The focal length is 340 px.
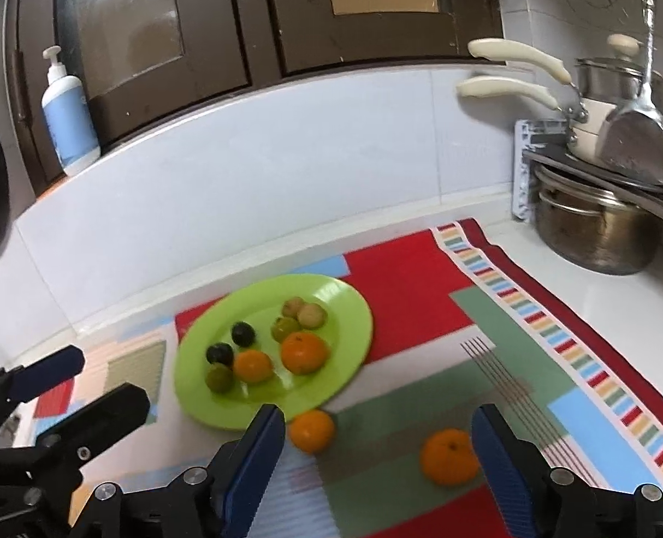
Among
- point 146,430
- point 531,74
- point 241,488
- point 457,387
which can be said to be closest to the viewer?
point 241,488

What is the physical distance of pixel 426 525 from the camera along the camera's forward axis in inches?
6.47

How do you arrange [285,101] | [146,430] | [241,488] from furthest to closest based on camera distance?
[285,101] → [146,430] → [241,488]

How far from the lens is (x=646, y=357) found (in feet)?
0.696

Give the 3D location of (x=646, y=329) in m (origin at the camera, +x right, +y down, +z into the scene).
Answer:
(0.336, 0.051, 0.239)

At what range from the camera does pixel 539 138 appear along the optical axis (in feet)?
1.295

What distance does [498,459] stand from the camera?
7.6 centimetres

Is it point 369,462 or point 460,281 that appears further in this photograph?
point 460,281

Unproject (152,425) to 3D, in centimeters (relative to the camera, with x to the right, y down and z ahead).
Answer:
(-19.3, 15.2, 28.7)

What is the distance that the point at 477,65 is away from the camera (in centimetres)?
39.0

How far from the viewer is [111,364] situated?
0.387m

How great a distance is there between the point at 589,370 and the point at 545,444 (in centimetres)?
9.4

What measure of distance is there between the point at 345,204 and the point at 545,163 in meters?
0.275

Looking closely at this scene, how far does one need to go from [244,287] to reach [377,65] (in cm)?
35.2

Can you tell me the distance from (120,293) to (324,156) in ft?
1.078

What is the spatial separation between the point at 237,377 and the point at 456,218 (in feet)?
1.180

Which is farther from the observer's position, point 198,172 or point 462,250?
point 462,250

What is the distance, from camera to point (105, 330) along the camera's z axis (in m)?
0.406

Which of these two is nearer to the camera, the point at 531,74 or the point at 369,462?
the point at 369,462

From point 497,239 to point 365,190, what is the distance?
0.201 metres

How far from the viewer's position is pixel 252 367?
0.291 meters

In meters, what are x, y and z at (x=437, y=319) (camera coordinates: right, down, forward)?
(0.108, 0.051, 0.329)

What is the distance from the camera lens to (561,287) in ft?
1.077
